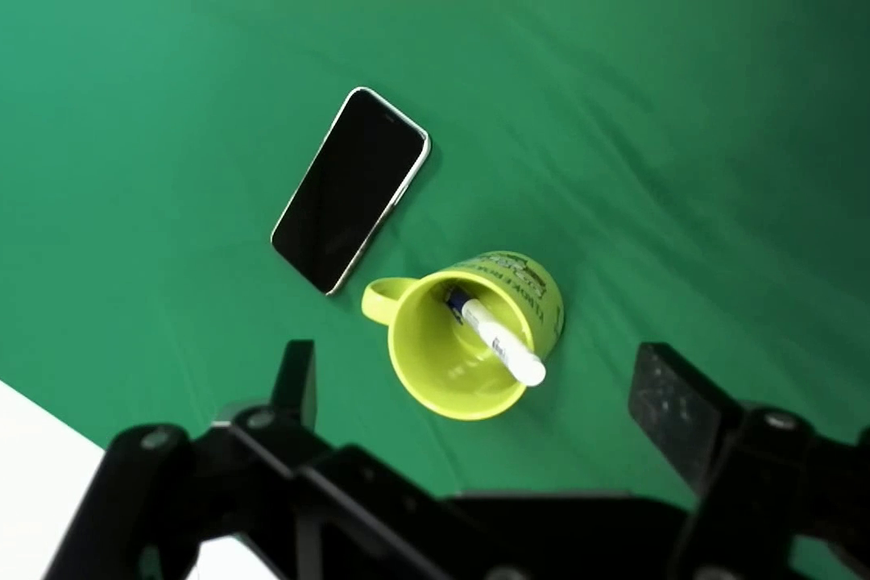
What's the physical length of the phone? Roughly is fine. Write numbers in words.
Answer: fifteen centimetres
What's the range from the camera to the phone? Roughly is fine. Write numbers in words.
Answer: forty-three centimetres
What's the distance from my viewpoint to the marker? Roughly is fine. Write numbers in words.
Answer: thirty centimetres
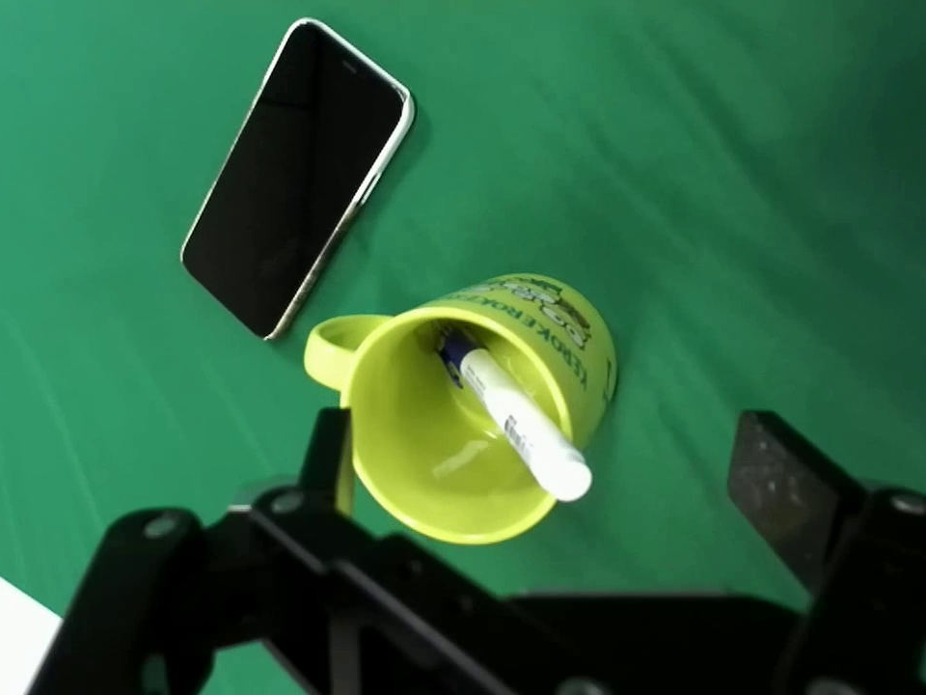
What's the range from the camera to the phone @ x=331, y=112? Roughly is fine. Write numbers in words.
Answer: thirty-three centimetres
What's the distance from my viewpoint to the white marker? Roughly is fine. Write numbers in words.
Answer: twenty-one centimetres
